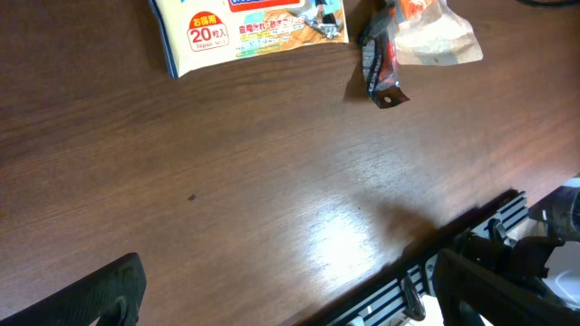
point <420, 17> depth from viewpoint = 39.1 centimetres
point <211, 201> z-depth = 33.4 centimetres
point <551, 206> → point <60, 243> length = 259.5 centimetres
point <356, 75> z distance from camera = 40.3 centimetres
